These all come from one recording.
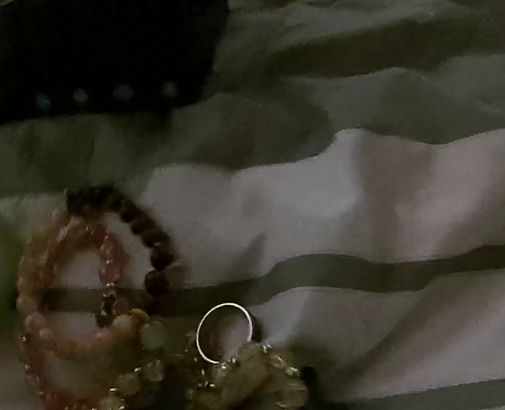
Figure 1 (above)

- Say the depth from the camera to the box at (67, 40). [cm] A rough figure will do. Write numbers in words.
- Fifteen centimetres.
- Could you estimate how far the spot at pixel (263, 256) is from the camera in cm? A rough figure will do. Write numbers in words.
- Thirteen centimetres.
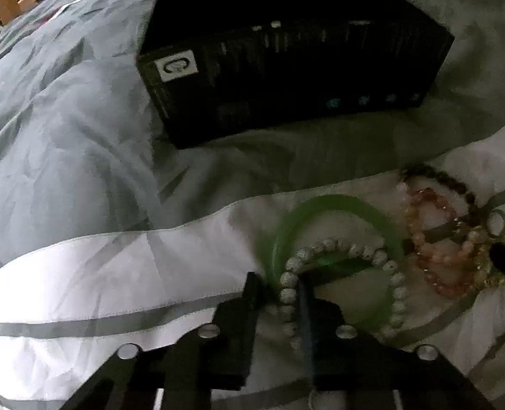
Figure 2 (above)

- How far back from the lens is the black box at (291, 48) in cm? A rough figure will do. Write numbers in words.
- Ten centimetres.
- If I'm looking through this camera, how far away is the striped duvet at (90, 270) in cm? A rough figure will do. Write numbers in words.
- Eleven centimetres.
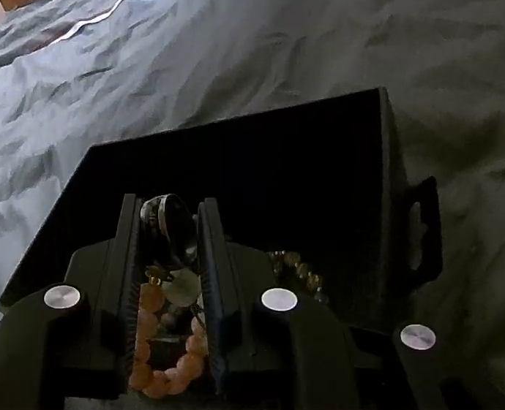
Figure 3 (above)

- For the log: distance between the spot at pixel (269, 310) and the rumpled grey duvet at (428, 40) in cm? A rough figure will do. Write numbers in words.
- Twenty-four centimetres.
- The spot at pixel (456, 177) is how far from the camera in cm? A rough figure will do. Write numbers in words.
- Twenty-one centimetres.
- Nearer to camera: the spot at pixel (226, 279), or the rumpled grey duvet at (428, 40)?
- The spot at pixel (226, 279).
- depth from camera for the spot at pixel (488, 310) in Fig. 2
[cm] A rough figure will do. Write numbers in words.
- Ten centimetres.
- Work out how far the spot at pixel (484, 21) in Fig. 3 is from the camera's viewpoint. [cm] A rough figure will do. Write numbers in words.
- Twenty-five centimetres.
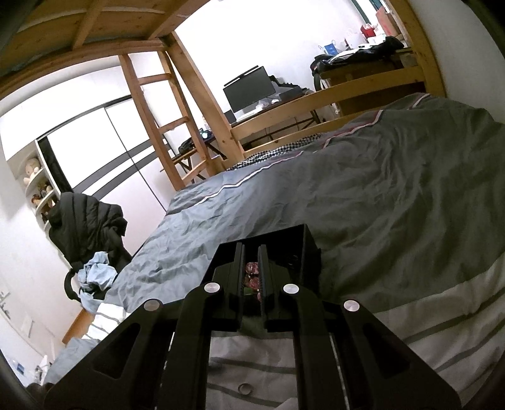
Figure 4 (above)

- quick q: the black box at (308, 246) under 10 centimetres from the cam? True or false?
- False.
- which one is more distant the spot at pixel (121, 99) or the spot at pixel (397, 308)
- The spot at pixel (121, 99).
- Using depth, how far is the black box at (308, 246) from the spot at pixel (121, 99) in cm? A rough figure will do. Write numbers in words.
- Two hundred ninety-six centimetres.
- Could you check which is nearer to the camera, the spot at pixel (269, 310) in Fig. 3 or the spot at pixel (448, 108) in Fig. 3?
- The spot at pixel (269, 310) in Fig. 3.
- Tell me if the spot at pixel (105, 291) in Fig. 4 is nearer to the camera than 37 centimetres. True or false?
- False.
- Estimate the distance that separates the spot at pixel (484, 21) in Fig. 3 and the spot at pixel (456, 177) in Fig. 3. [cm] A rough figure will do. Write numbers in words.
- Eleven centimetres.
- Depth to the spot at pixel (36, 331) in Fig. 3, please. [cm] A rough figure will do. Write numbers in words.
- Seven centimetres.
